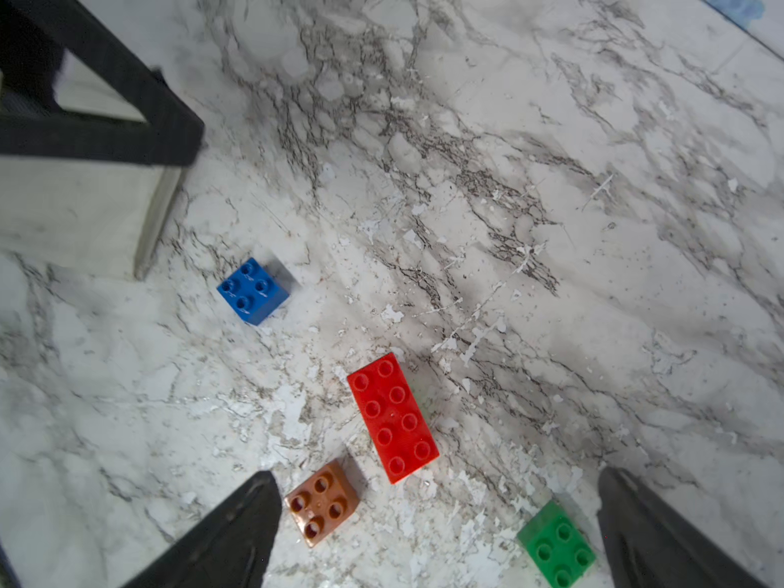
**If the blue brick @ (x=249, y=290) slides right in the image, does the sideways gap between it and the green brick @ (x=555, y=543) get smaller?**
yes

**Starting above the blue brick @ (x=249, y=290), does the gripper need to move left in the image to reach the green brick @ (x=555, y=543)?**
no

